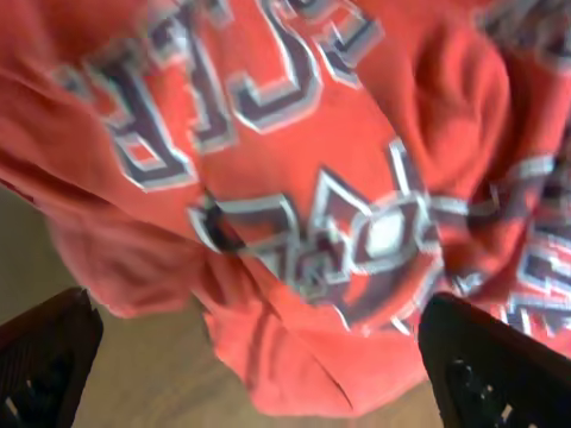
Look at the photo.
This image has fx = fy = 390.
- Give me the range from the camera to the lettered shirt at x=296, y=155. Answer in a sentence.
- The lettered shirt at x=296, y=155 sits about 12.4 centimeters away.
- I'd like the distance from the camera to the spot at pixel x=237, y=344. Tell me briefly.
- 20.5 centimeters, roughly.
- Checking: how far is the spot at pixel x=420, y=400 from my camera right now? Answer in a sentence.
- The spot at pixel x=420, y=400 sits about 20.5 centimeters away.
